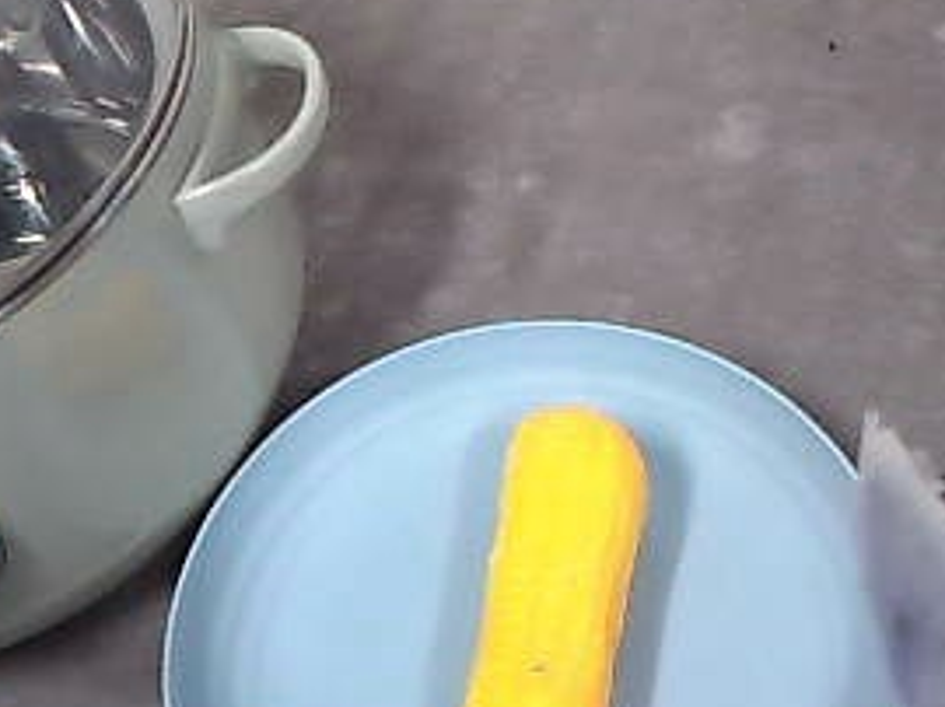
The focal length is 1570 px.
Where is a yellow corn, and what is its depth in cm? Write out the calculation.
Location: (572, 495)
Opposite edges: (479, 639), (614, 662)
Apparent size = √((614 − 479)² + (662 − 639)²) = 137 px
Actual size ≈ 3.5 cm
Depth = focal length × actual size ÷ apparent size = 1570 × 3.5 ÷ 137 = 40.1 cm
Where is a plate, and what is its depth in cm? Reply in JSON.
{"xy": [334, 582], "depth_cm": 46.5}
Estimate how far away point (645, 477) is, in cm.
44.2
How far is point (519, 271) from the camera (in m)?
0.541
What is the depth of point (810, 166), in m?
0.540
